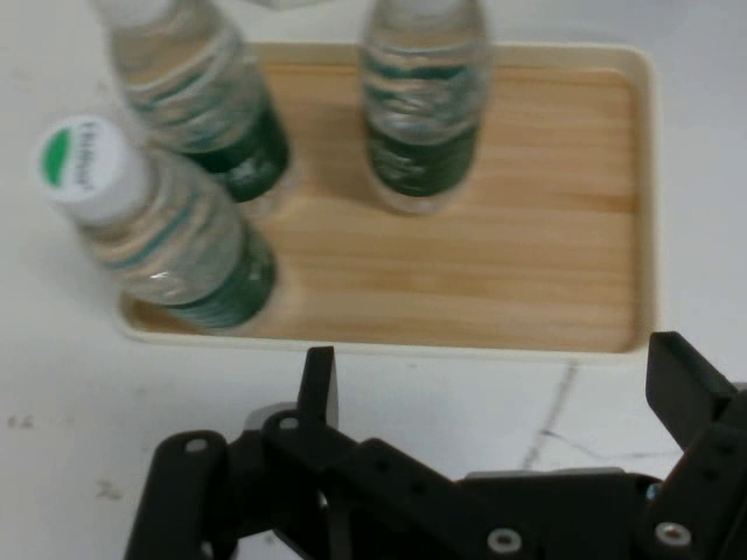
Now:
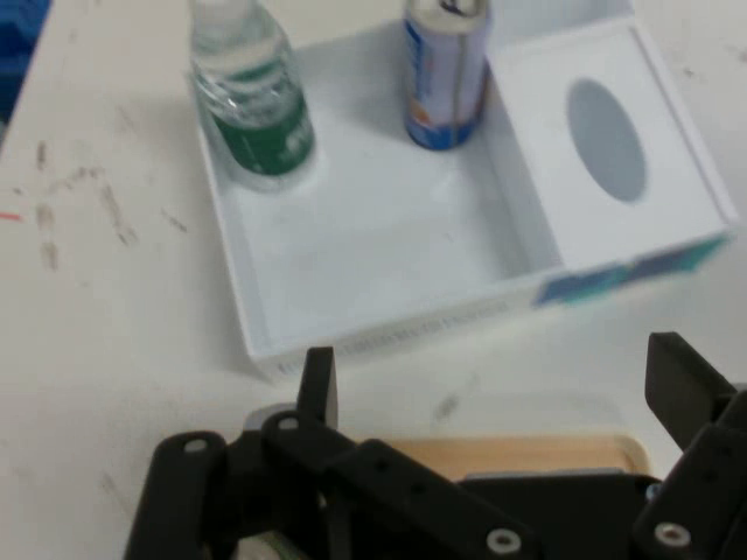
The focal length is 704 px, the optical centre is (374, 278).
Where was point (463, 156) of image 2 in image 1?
out of view
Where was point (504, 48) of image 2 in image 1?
out of view
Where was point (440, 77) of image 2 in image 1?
out of view
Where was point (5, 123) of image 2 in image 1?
out of view
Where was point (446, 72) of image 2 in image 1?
out of view
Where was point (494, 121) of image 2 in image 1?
out of view
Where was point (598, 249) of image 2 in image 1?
out of view
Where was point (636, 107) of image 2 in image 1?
out of view
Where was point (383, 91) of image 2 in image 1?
out of view
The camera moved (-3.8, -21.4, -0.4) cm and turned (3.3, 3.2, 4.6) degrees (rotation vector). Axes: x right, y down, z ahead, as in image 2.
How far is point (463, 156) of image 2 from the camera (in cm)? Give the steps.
Match in image 1: out of view, so can't triangulate
Depth ≈ 52.3 cm
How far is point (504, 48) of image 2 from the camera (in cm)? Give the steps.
Match in image 1: out of view, so can't triangulate
Depth ≈ 46.3 cm
